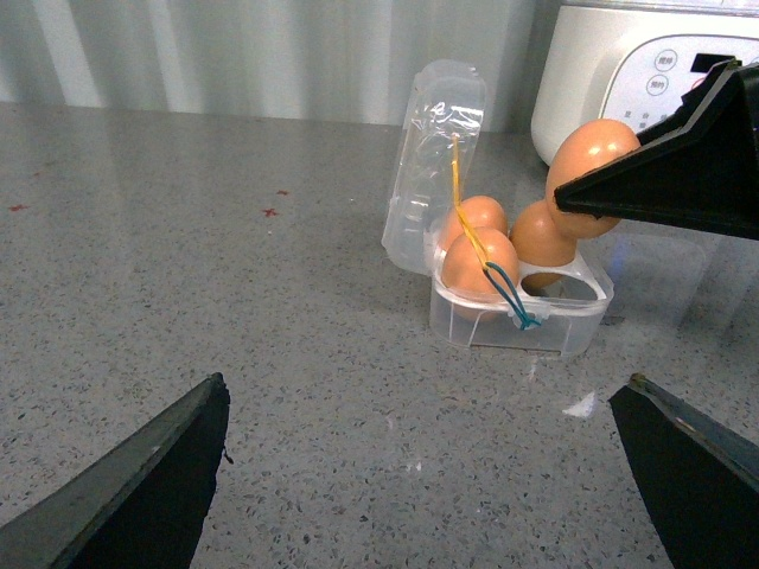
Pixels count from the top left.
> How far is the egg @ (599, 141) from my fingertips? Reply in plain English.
The gap is 18.3cm.
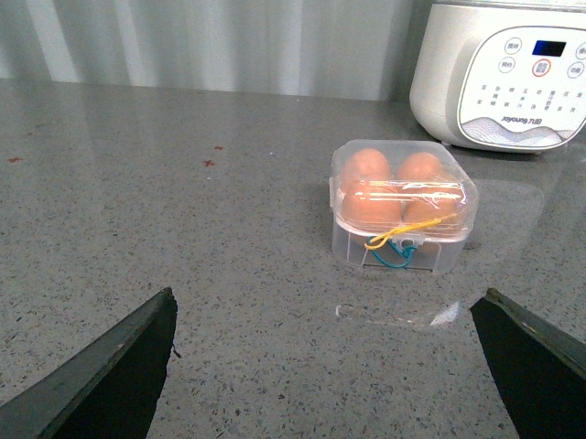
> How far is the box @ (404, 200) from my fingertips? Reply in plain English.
The gap is 16.4cm.
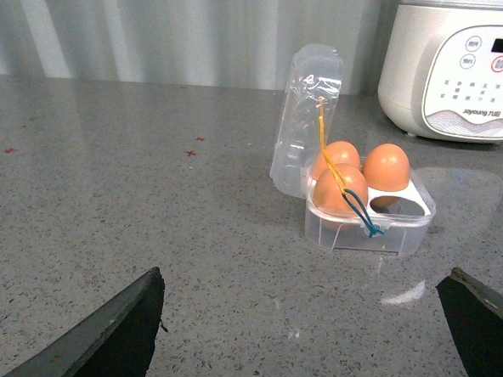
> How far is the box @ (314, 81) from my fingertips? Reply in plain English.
The gap is 15.0cm.
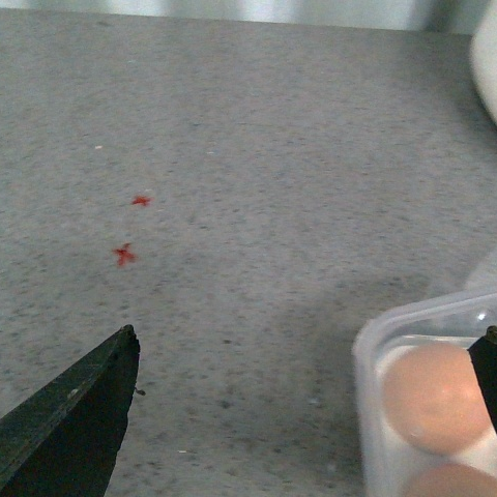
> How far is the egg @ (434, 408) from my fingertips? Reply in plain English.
The gap is 7.6cm.
